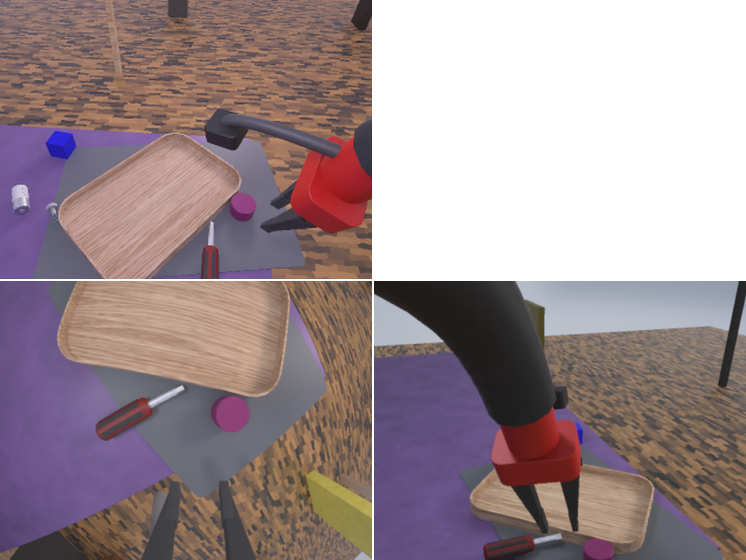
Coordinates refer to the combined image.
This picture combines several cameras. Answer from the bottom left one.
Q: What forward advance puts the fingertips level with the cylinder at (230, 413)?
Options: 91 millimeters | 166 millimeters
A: 91 millimeters
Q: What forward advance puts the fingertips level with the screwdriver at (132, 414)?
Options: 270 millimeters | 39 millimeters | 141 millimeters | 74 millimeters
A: 74 millimeters
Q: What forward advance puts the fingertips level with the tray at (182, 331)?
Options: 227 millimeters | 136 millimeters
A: 136 millimeters
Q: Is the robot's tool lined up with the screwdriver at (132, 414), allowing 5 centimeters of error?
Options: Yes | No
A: No
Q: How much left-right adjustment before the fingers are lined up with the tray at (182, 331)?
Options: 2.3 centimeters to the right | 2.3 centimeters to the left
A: 2.3 centimeters to the left
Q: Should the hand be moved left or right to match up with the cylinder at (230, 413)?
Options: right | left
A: right
